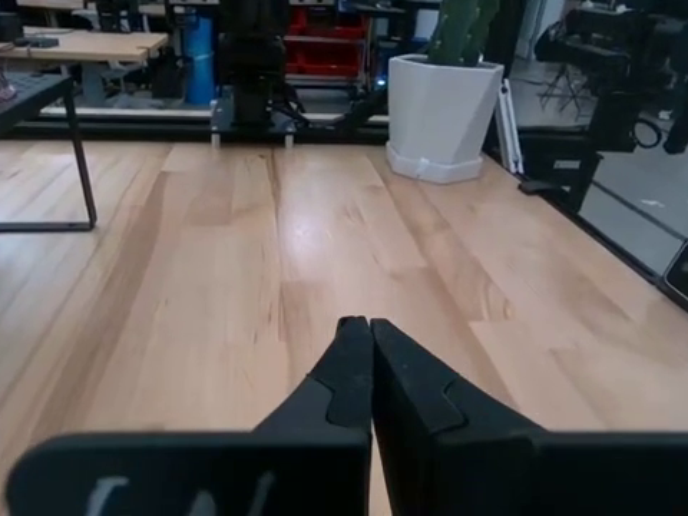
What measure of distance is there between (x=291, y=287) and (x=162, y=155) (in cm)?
35.9

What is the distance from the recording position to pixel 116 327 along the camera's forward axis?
318 mm

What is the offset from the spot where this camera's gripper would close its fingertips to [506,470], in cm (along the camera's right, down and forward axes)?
(0.8, -0.1, -6.8)

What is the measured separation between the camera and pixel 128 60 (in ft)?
5.887

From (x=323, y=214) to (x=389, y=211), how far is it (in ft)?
0.247

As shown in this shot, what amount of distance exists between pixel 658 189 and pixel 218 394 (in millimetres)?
3258

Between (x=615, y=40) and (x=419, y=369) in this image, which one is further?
(x=615, y=40)

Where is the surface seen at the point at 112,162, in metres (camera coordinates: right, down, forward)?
(-0.301, -0.123, 0.590)

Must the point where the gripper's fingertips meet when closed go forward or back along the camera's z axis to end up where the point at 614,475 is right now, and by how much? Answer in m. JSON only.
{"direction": "back", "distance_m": 0.074}

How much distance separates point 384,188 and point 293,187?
11.3cm

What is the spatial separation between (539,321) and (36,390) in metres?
0.350

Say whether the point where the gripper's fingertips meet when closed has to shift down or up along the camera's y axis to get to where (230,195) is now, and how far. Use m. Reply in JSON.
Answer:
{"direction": "up", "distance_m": 0.091}

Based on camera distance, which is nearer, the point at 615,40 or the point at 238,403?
the point at 238,403

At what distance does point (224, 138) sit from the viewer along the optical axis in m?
0.685

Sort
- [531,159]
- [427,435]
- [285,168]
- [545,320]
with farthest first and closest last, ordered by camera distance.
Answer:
[531,159]
[285,168]
[545,320]
[427,435]

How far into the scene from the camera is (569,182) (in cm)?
81.0

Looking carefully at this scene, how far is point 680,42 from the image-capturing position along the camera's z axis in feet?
2.094

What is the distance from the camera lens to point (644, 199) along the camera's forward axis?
264.7 centimetres

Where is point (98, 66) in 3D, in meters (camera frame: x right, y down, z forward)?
(-1.091, -0.848, 2.013)

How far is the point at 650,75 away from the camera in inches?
28.61

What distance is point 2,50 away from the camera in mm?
1704

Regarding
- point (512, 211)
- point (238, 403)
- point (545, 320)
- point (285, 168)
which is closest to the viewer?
point (238, 403)

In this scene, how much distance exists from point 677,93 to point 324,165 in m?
0.517

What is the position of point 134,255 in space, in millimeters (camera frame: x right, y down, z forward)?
(-185, -2, 401)

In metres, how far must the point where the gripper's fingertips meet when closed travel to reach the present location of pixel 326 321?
0.236

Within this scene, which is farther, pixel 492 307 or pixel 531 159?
pixel 531 159

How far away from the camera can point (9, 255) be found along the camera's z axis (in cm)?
38.6
